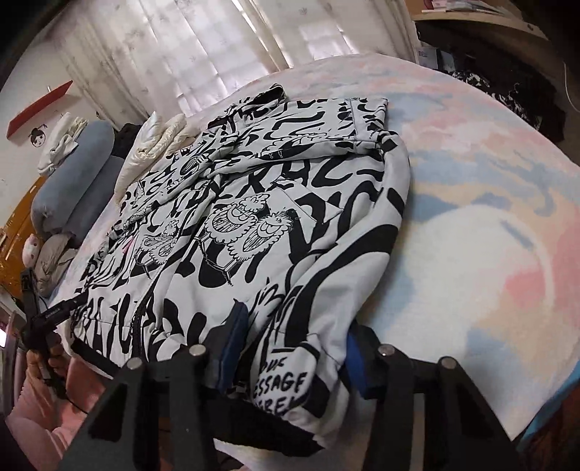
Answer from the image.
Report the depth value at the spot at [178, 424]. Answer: 4.0 centimeters or so.
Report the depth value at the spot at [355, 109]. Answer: 33.3 centimeters or so.
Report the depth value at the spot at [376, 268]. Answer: 10.2 centimeters or so.
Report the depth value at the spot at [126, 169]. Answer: 53.2 centimeters or so.
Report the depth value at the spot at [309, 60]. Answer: 103.0 centimeters or so.
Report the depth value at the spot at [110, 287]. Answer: 25.9 centimeters or so.
